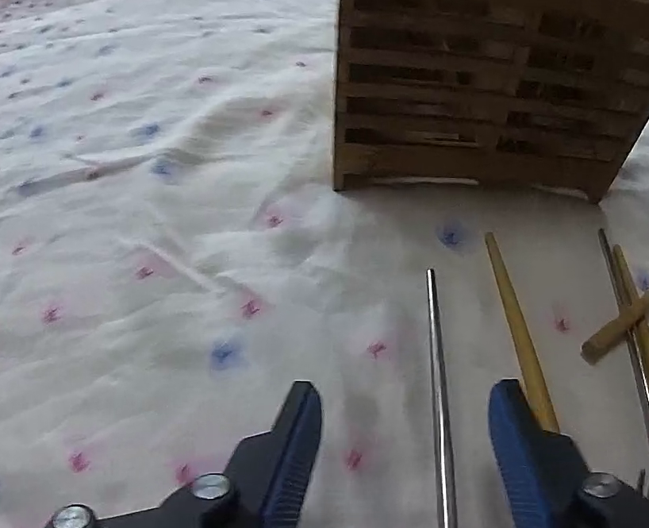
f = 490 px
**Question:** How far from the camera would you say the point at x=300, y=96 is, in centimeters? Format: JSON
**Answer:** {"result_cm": 26}

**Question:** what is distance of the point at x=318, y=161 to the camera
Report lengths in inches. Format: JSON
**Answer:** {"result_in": 9}

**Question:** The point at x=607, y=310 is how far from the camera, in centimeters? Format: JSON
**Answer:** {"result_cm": 18}

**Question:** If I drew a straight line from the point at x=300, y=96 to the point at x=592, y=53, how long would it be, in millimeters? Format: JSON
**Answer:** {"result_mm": 158}

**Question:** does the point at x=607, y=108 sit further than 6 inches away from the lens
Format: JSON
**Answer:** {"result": true}

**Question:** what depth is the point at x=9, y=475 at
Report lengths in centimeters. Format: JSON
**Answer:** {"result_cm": 14}

